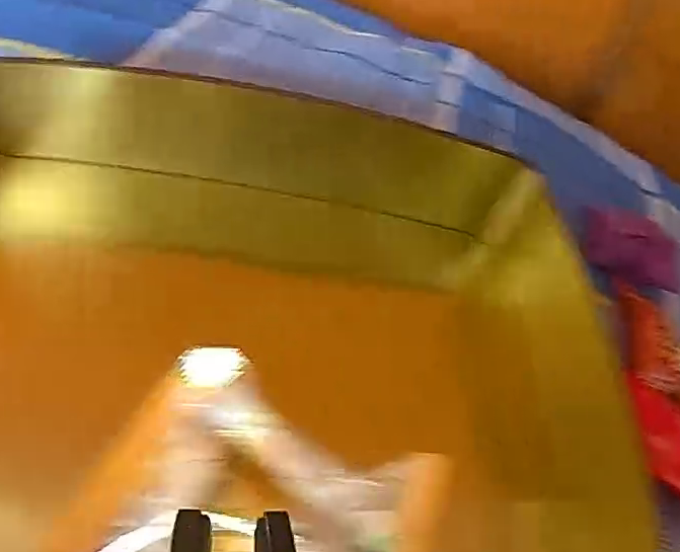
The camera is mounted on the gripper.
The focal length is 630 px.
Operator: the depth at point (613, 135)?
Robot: Point (613, 135) sits about 50.7 cm away.
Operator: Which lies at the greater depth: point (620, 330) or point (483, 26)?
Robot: Point (483, 26), I'd say.
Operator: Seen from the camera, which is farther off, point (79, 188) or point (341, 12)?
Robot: Farther: point (341, 12)
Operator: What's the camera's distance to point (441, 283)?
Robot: 28.3 cm from the camera.
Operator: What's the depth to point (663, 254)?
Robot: Depth: 32.4 cm.
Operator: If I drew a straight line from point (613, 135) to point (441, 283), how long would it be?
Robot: They're about 32.7 cm apart.
